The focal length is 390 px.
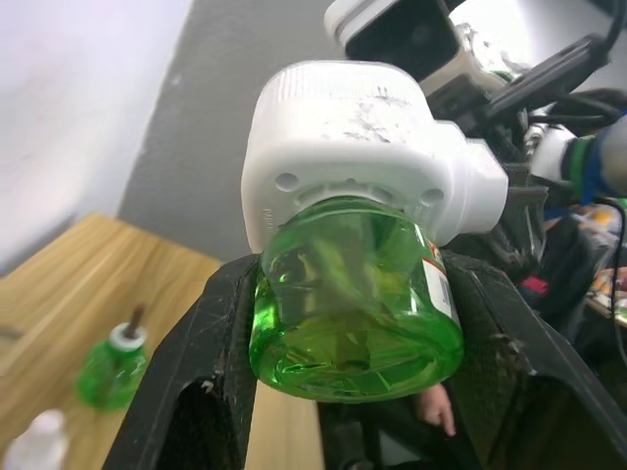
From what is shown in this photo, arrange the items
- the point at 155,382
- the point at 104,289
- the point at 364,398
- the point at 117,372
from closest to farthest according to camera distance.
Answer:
the point at 155,382 → the point at 364,398 → the point at 117,372 → the point at 104,289

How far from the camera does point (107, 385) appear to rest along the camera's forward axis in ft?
0.82

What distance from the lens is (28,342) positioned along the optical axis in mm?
283

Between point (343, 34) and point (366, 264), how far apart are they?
11.6cm

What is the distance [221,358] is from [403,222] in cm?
4.4

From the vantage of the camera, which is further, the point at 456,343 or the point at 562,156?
the point at 562,156

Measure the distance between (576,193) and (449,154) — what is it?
0.24 m

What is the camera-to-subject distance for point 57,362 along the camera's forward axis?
0.914 ft

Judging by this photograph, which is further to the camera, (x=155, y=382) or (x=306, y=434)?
(x=306, y=434)

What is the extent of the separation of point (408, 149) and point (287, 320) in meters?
0.04

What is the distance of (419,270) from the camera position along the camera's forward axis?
75 millimetres

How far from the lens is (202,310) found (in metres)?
0.07

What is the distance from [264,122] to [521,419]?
8.0cm

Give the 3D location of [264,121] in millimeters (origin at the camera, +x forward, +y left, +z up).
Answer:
(96, 12, 27)

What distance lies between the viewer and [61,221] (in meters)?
0.45

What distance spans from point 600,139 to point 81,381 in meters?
0.38

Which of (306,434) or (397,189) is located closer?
(397,189)

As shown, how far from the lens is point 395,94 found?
9.7 cm

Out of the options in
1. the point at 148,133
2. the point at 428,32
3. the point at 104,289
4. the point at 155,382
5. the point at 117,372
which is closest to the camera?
the point at 155,382

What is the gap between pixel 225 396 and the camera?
0.06 meters

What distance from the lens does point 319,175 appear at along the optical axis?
0.283 feet

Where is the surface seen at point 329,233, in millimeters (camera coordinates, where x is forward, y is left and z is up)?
(77, -4, -1)

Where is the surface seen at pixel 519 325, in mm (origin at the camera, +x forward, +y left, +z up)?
(65, -35, -16)
